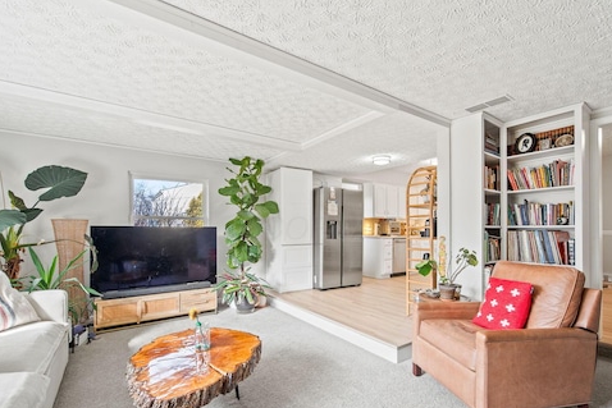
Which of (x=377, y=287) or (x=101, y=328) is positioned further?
(x=377, y=287)

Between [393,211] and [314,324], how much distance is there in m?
4.05

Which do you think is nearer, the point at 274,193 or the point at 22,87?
the point at 22,87

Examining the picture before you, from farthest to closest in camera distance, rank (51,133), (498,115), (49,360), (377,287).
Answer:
(377,287)
(51,133)
(498,115)
(49,360)

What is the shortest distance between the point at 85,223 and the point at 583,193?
5.52 meters

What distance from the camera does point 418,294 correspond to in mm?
2970

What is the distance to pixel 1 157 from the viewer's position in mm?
3781

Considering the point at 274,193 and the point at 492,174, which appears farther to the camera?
the point at 274,193

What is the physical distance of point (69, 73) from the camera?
251cm

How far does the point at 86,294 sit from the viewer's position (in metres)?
3.74

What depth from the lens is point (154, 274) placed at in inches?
158

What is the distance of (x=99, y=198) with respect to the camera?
13.9ft

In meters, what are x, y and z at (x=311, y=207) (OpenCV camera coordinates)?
(0.14, 0.10, 5.48)

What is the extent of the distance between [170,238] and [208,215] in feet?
2.83

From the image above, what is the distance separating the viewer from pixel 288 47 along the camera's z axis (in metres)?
2.06

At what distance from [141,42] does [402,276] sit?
5885 millimetres

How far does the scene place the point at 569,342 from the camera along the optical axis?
1.64m

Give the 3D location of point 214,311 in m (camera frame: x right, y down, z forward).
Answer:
(-1.28, 1.56, 4.26)

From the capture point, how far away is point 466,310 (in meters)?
2.28

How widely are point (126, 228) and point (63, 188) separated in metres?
0.76

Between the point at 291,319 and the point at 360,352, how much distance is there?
4.47 feet

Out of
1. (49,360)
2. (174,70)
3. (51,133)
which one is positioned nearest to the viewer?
(49,360)

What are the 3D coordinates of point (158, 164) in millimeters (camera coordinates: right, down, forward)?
(-2157, -556, 4631)
